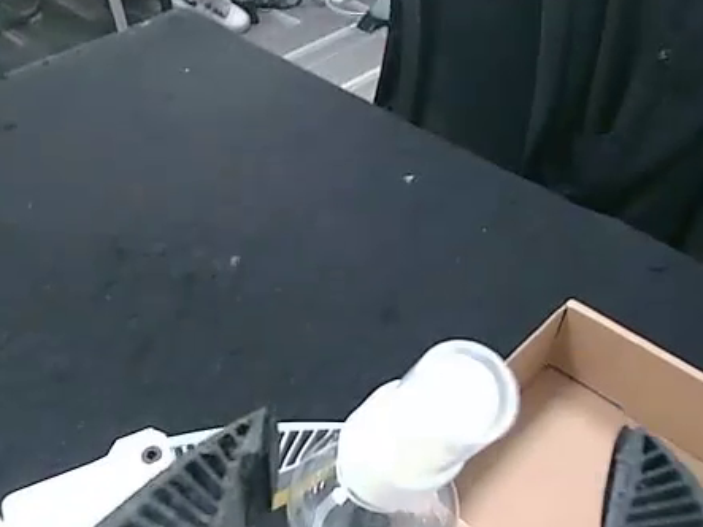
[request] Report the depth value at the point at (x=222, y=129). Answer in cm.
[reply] Maybe 54.1 cm.
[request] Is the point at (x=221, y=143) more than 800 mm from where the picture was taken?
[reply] No
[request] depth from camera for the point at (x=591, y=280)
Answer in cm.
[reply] It's about 43.9 cm away.
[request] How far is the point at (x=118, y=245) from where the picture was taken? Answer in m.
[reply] It's 0.459 m away.
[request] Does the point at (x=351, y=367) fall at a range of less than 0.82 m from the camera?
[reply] Yes
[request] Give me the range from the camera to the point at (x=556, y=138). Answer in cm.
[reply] Depth: 68.8 cm.
